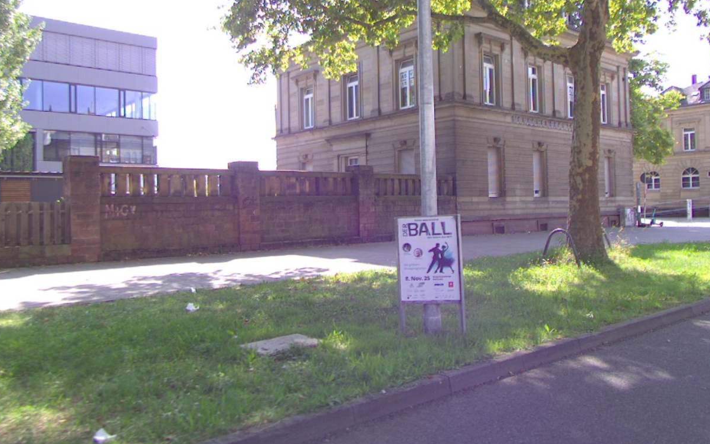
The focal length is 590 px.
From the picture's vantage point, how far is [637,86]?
38176 mm

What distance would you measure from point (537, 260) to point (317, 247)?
22.1 ft

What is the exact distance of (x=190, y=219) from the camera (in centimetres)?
1596

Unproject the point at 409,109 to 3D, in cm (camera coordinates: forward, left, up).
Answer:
(2508, -230, 465)

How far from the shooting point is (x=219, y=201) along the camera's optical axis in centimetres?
1658

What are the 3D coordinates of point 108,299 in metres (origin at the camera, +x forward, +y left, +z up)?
(8.72, 3.73, -1.12)

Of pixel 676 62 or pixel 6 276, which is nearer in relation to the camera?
pixel 6 276

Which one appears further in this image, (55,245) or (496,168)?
(496,168)

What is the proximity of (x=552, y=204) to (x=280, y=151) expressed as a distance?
14.7 meters

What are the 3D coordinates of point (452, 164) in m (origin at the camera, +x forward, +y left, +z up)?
(23.76, -3.90, 2.25)

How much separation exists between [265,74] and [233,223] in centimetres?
458

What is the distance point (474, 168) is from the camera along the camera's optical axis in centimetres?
2432

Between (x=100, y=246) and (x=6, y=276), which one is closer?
(x=6, y=276)

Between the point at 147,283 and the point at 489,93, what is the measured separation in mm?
19209

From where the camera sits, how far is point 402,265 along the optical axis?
628 cm

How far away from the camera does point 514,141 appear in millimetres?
26176

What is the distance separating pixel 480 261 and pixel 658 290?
4680mm

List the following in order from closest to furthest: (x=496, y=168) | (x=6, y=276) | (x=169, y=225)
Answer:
(x=6, y=276) < (x=169, y=225) < (x=496, y=168)

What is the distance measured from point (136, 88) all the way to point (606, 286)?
47.4 meters

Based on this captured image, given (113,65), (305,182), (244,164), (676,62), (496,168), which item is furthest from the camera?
(113,65)

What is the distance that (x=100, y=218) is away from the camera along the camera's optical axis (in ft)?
47.2

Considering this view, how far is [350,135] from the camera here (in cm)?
2789

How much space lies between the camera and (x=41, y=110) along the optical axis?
43930 mm
